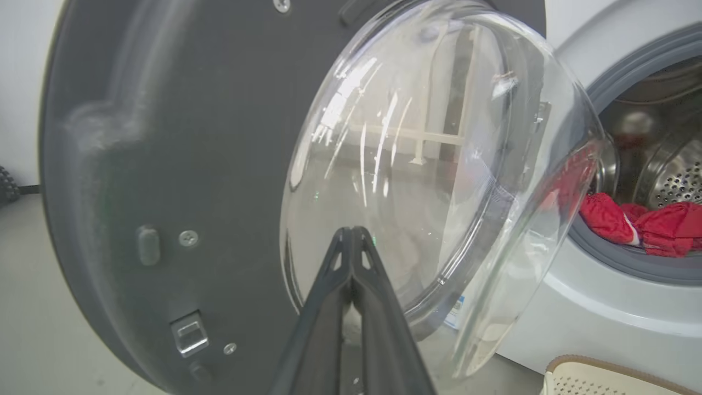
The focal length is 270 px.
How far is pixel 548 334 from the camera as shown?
472 mm

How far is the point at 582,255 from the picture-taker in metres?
0.405

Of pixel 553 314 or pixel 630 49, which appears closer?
pixel 630 49

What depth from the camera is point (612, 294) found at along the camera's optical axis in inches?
15.77

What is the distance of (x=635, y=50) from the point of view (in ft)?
0.934

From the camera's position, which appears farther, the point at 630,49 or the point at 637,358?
the point at 637,358

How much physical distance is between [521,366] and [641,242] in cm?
32.9

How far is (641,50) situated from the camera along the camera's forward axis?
0.282 metres

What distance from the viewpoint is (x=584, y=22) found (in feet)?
0.916

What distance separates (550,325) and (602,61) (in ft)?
1.401

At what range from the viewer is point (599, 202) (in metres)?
0.424

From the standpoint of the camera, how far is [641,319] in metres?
0.383

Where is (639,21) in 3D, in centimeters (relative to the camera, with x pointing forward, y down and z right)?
(26.2, -18.2, 30.7)

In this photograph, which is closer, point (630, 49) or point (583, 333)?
point (630, 49)

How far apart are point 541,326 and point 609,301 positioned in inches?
4.63

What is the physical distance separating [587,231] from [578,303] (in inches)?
4.92

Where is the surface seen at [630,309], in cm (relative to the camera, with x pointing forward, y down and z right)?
(39.2, 18.1, 43.4)

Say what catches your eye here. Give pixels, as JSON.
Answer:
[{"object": "washing machine door", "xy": [164, 164]}]
